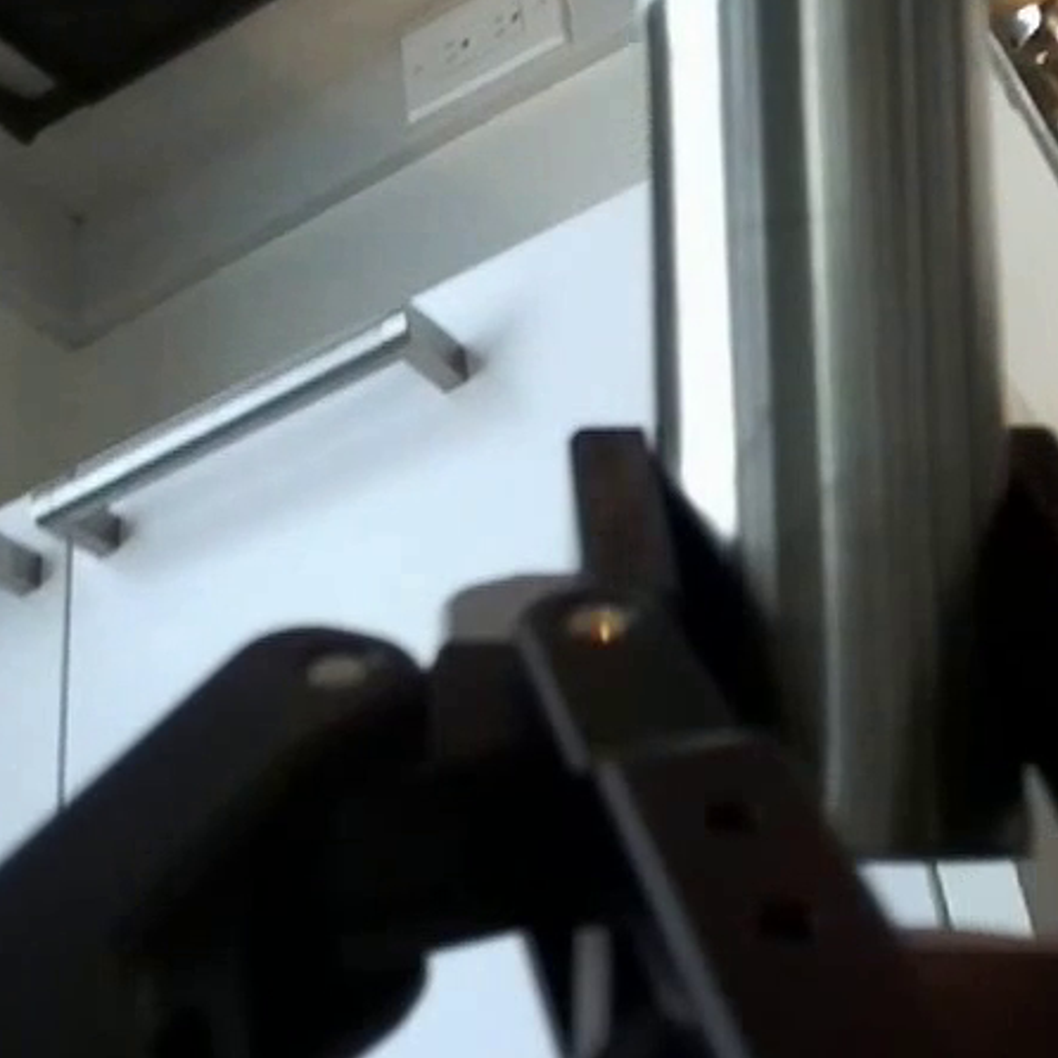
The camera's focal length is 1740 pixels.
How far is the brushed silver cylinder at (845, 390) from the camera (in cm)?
14.9
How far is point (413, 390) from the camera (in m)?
0.600
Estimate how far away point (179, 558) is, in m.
0.626
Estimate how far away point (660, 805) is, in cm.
10.0
